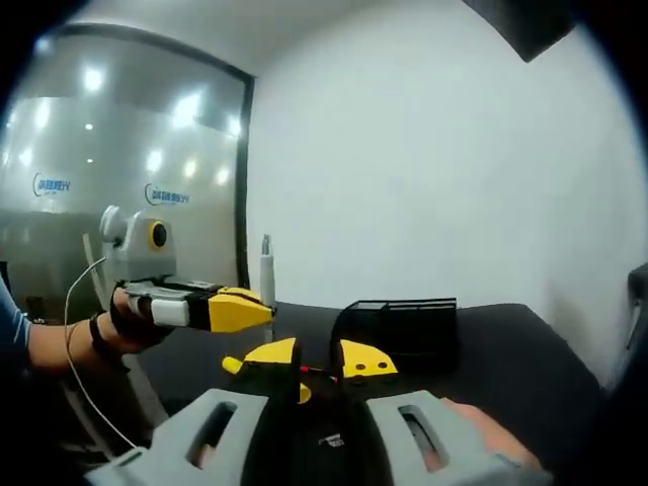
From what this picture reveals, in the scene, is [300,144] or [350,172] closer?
[350,172]

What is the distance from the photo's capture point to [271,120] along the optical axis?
1065mm

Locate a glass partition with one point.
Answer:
(122, 151)

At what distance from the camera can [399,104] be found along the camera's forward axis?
2.203 feet

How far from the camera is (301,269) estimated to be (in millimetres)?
932

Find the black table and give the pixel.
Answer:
(525, 353)

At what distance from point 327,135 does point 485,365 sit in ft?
3.111

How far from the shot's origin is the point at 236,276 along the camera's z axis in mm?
1126

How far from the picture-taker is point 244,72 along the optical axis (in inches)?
46.01

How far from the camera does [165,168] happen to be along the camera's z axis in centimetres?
78.6

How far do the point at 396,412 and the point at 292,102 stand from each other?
1.254 m

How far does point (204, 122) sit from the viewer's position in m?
0.953

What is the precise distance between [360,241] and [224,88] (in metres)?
1.325

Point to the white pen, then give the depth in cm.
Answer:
(267,265), 15.9 cm

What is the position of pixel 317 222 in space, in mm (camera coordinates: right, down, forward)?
(-18, -85, 884)

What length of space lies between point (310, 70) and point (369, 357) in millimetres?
1321

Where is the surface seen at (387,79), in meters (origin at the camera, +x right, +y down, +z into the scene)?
(0.279, -0.695, 0.687)

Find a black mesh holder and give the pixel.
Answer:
[405, 322]

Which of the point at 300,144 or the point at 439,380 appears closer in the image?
the point at 439,380

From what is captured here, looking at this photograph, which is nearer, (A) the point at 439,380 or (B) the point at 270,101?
(A) the point at 439,380

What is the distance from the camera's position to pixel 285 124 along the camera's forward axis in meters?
1.005
